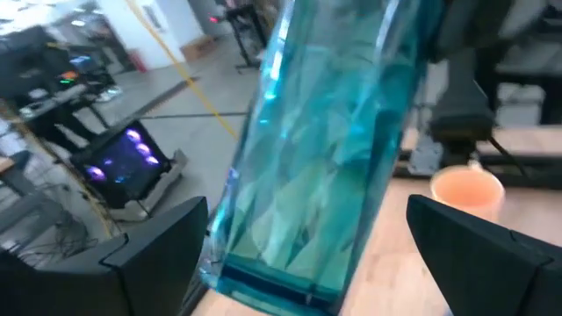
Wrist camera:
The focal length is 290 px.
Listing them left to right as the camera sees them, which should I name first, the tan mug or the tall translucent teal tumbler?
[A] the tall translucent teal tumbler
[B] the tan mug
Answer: A
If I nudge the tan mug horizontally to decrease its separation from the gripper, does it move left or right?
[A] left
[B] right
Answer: A
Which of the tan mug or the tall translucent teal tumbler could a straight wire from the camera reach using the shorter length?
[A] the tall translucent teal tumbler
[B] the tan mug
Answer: A
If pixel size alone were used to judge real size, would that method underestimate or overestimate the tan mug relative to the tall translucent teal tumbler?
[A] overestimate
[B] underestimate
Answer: B
